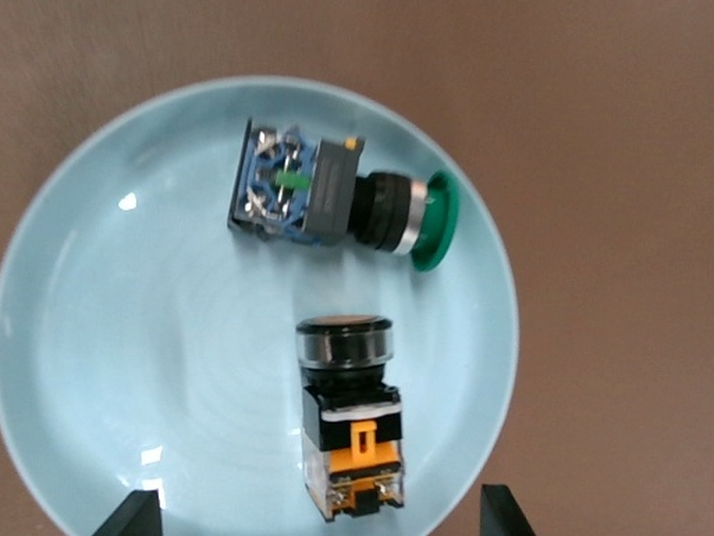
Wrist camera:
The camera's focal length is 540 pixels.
depth check: the spot at x=60, y=428 vs the spot at x=408, y=322, which is farther
Answer in a sentence.
Answer:
The farther one is the spot at x=408, y=322.
What's the as-the-crow-flies distance from the spot at x=408, y=322 to the spot at x=418, y=444 in millimeters? Tell me briefly.
Answer:
Roughly 50 millimeters in a straight line.
Any idea how far the spot at x=532, y=141 is from the spot at x=674, y=245 in millimeters? Answer in a sentence.
Answer:
That's roughly 93 millimeters.
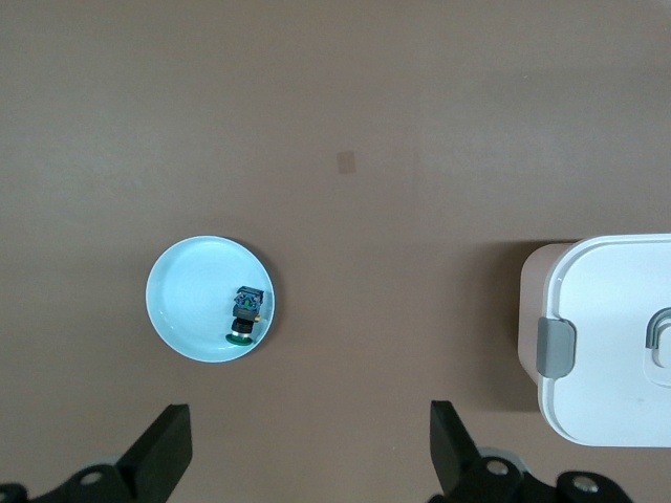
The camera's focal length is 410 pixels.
What's the as-the-crow-flies distance from the spot at x=217, y=351 to the spot at x=58, y=151 in millimeters? Tell me briefly.
Answer:
Roughly 362 millimeters in a straight line.
Any idea how far the spot at x=50, y=282 is from the spot at x=90, y=449 in millimeters? Answer in a sentence.
Answer:
That's roughly 268 millimeters.
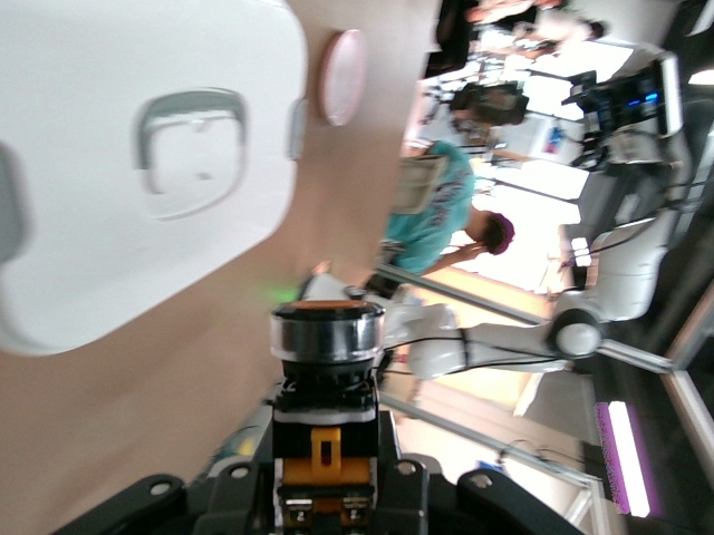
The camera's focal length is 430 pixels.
What's the as-the-crow-flies distance from the spot at x=360, y=330 to the spot at x=42, y=515 in millimeters? Tell me briefly.
Answer:
Roughly 597 millimeters in a straight line.
Any idea how far the spot at x=201, y=65 is from the spot at x=259, y=509 in millimeters? Answer in a sentence.
Answer:
That's roughly 297 millimeters.
